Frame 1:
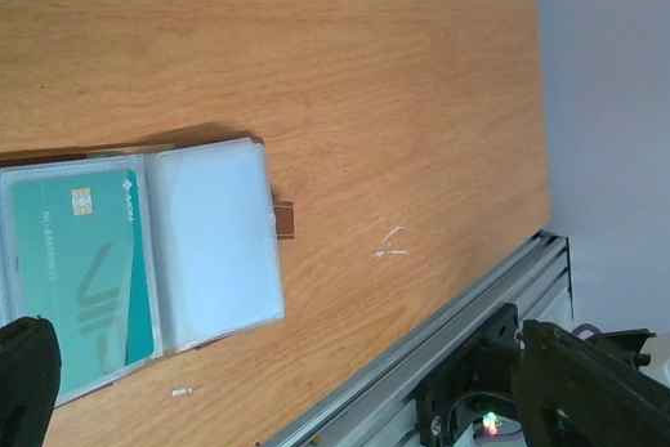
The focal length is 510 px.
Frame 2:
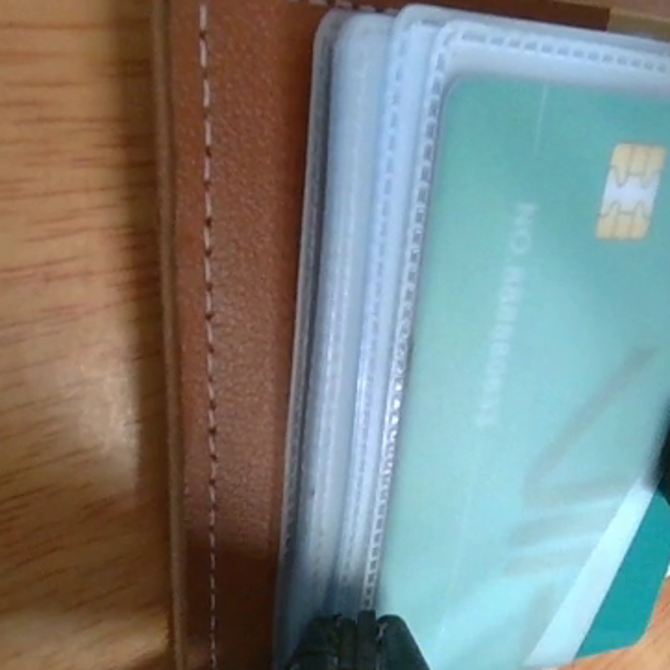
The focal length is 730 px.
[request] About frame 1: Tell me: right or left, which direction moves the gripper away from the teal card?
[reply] right
